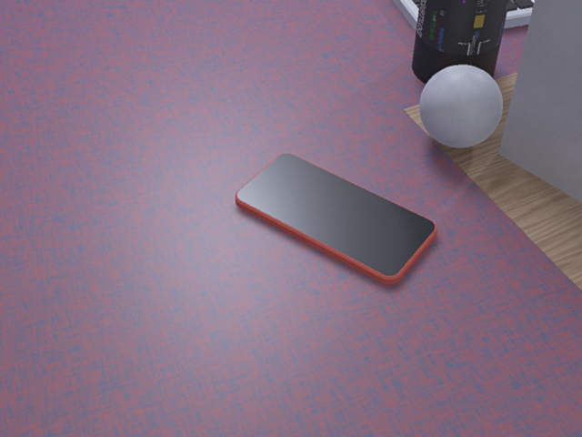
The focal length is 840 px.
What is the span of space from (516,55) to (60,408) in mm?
525

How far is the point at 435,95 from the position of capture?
0.663 m

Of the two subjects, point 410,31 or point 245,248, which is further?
point 410,31

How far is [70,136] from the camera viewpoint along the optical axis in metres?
0.708

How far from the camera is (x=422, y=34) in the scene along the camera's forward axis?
0.737m

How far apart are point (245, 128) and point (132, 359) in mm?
246

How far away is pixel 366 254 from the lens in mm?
603

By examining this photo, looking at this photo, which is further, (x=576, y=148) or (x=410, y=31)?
(x=410, y=31)

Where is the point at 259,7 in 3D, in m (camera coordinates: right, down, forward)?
(-0.032, -0.214, 0.854)

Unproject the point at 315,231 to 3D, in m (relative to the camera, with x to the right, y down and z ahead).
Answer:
(0.018, 0.010, 0.619)

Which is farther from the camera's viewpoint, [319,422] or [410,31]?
[410,31]

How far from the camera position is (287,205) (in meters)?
0.638

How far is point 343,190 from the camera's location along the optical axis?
0.650 metres

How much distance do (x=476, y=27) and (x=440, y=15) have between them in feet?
0.105

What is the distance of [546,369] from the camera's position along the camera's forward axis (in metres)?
0.544

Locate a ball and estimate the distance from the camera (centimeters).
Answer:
(461, 106), 65.2 centimeters

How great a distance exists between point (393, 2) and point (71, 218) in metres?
0.415

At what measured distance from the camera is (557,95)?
0.619 m
